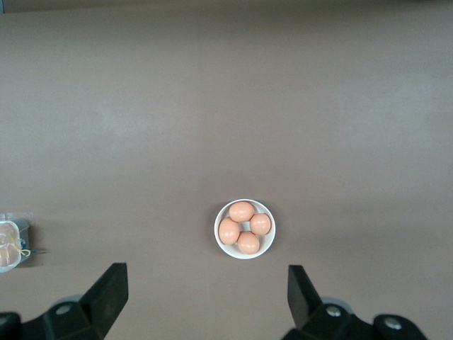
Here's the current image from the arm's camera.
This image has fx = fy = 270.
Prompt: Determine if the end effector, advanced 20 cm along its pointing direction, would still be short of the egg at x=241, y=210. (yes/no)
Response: yes

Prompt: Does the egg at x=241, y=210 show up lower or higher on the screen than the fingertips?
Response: higher

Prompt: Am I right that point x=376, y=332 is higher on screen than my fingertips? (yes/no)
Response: no

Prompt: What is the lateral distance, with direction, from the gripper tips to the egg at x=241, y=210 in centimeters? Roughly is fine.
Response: 4 cm to the right

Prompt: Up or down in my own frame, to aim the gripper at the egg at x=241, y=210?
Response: down

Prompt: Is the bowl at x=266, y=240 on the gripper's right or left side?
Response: right

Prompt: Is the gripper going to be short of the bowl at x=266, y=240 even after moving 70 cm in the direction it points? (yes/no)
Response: no

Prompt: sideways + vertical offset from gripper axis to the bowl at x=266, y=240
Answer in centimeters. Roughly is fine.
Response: 9 cm to the right and 12 cm down

